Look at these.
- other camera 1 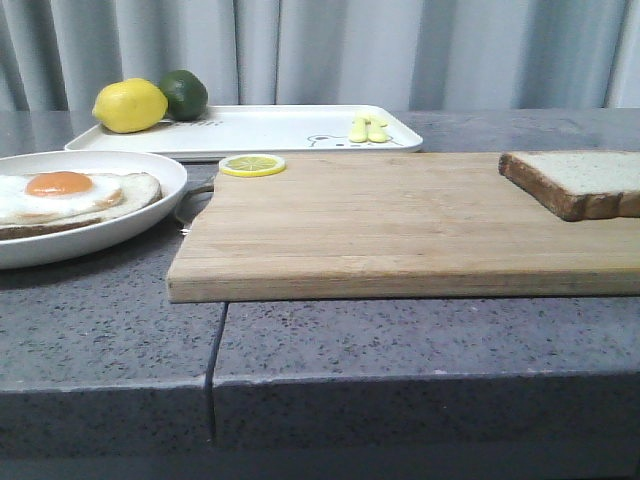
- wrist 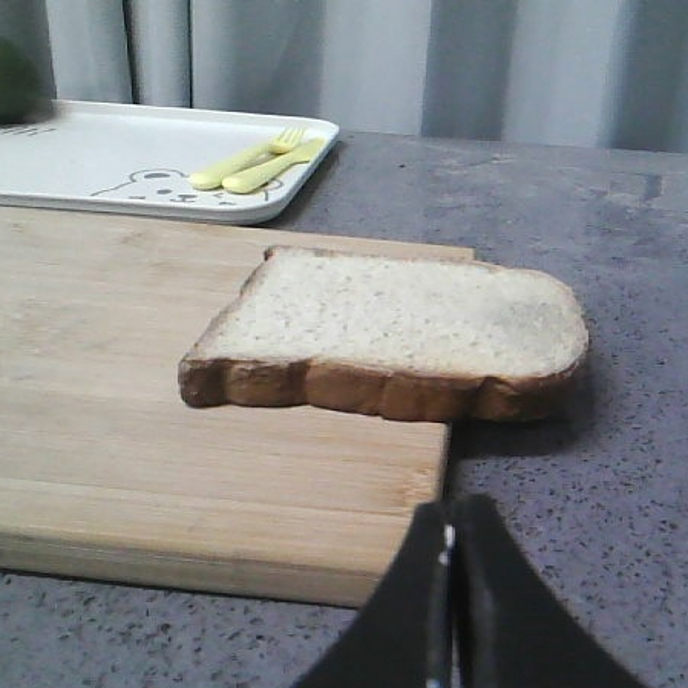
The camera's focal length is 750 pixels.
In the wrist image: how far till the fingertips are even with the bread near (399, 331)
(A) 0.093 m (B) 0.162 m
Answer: (B)
